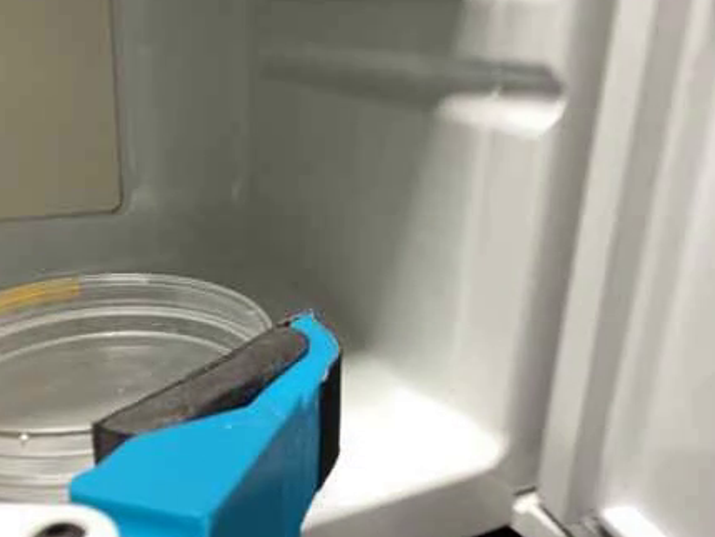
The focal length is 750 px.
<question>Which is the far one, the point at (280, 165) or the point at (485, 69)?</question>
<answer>the point at (280, 165)</answer>
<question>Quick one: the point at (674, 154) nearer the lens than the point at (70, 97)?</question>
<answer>yes</answer>
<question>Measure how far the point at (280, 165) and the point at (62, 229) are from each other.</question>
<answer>14.7 centimetres</answer>
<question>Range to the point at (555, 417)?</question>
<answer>29.8 centimetres</answer>
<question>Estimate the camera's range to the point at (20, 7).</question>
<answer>41.8 centimetres</answer>
